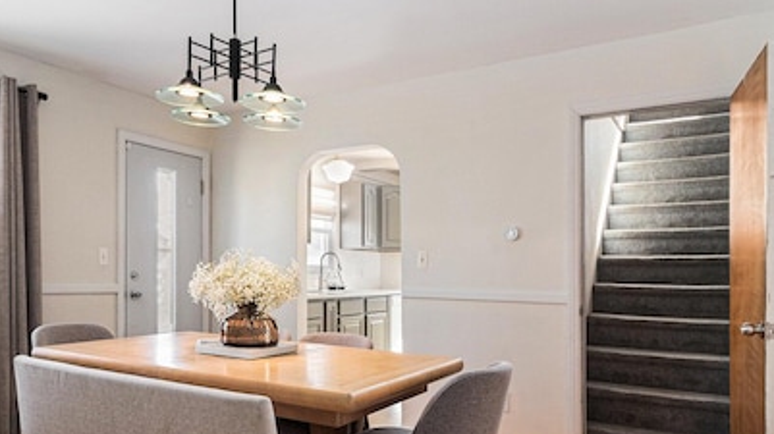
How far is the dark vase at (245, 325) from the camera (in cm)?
252.0
